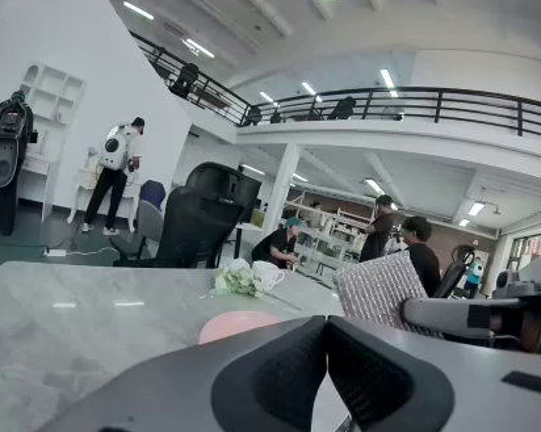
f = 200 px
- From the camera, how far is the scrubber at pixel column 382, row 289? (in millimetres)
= 156
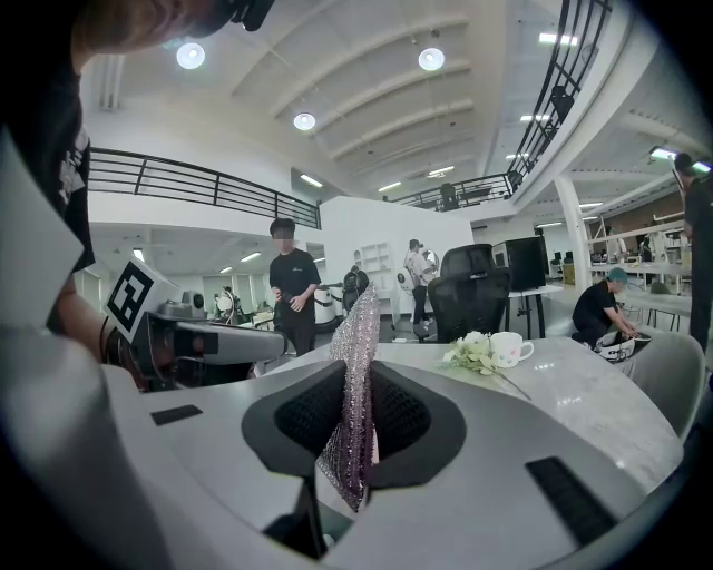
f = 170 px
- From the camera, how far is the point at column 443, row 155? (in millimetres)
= 4184
